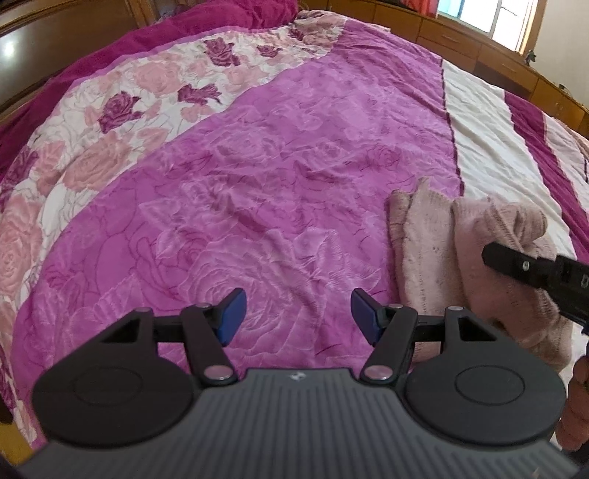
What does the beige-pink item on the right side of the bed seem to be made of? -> Soft knitted or fleecy fabric
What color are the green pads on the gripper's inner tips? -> They're blue, not green.
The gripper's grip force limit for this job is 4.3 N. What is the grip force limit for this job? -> The grip force limit is 4.3 N.
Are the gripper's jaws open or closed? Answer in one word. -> Open
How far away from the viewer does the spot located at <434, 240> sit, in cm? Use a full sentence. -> Relative to the camera, the spot located at <434, 240> sits at a depth of 27.1 centimetres.
